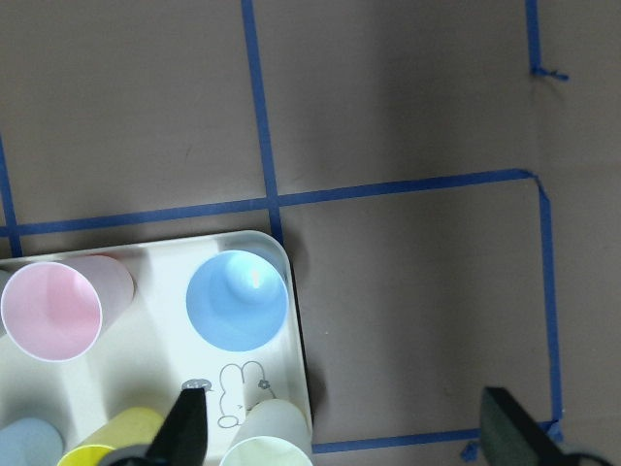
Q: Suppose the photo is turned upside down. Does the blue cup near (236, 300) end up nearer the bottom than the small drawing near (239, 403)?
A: Yes
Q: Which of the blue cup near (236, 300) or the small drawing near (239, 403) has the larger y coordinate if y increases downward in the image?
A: The small drawing
